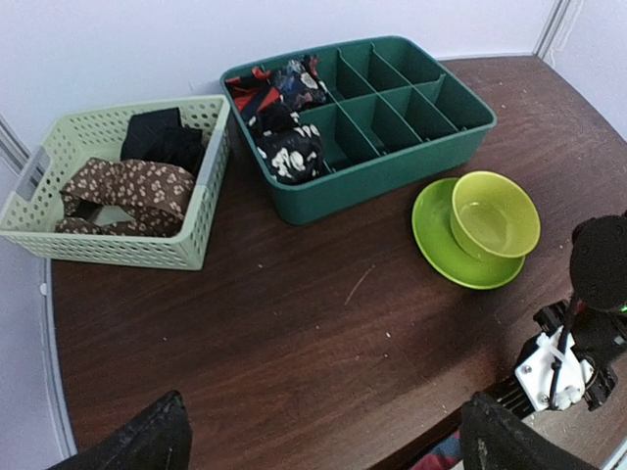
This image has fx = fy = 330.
[request] Which object has the smaller distance to the gripper's fingertips, the dark green divided tray at (x=392, y=162) or the lime bowl at (x=495, y=211)?
[reply] The dark green divided tray.
[request] Hey, how would you shift the dark green divided tray at (x=392, y=162) so it ends up where the lime plate at (x=431, y=230) is? Use the camera's left/right, up/down and forward/back.
[reply] Right 5.5 centimetres, then down 6.9 centimetres, then forward 4.1 centimetres.
